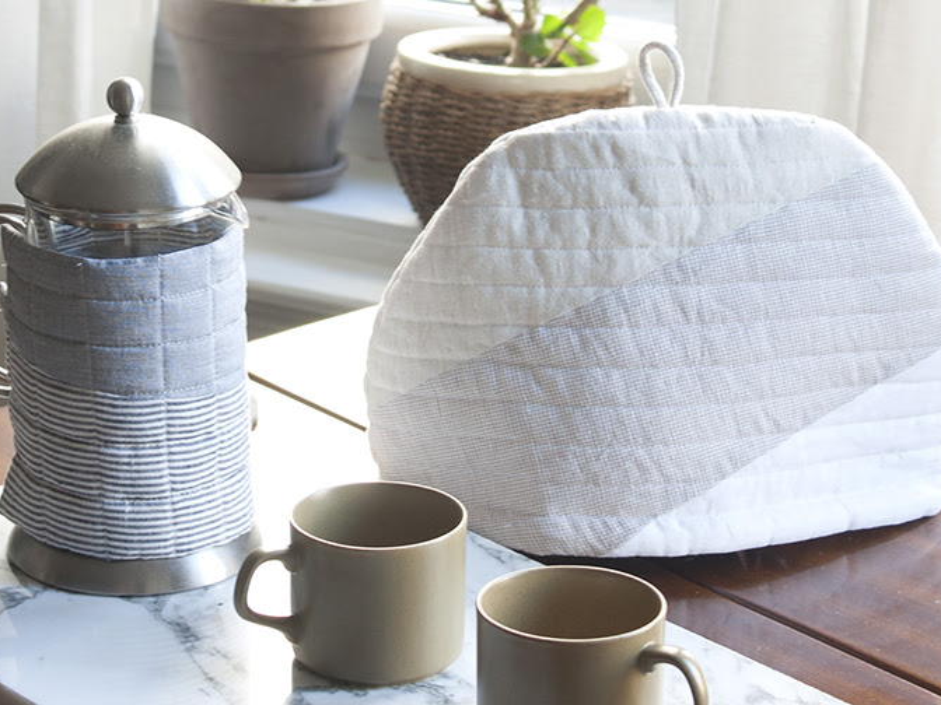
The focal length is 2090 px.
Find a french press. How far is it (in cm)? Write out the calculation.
Location: (116, 355)
Endpoints: (112, 83), (133, 590)
Span in pixels = √((133 - 112)² + (590 - 83)²) = 507 px
Actual span ≈ 21.7 cm
Depth = focal length · actual span / span in pixels = 2090 · 21.7 / 507 = 89.5 cm
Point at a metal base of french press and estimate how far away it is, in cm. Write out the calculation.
Location: (128, 571)
Endpoints: (10, 563), (237, 568)
Span in pixels = √((237 - 10)² + (568 - 563)²) = 227 px
Actual span ≈ 9.8 cm
Depth = focal length · actual span / span in pixels = 2090 · 9.8 / 227 = 90.2 cm
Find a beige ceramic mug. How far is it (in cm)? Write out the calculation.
Location: (371, 582)
Endpoints: (284, 632), (466, 523)
Span in pixels = √((466 - 284)² + (632 - 523)²) = 212 px
Actual span ≈ 8.4 cm
Depth = focal length · actual span / span in pixels = 2090 · 8.4 / 212 = 82.8 cm
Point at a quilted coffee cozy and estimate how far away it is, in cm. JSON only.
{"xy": [672, 339], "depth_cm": 94.6}
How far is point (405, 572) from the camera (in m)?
0.82
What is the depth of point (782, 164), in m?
0.96
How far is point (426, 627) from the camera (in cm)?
83.2
